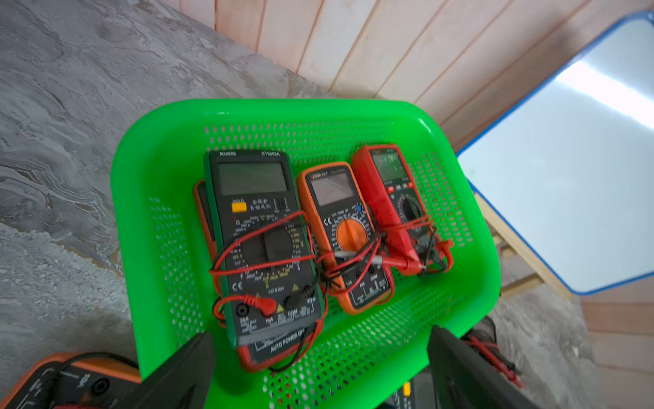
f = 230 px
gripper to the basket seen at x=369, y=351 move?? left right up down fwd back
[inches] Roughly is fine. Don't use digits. right by two inches, then down by five inches, then forward by three inches
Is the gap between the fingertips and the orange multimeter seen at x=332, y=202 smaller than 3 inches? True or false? false
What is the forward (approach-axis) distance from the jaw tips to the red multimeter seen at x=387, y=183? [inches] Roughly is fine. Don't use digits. nine inches
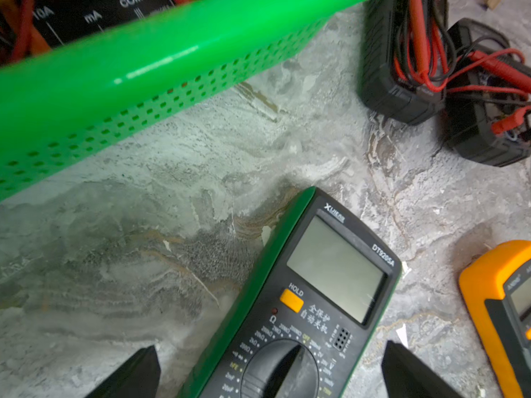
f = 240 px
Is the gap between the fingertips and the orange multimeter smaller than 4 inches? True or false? false
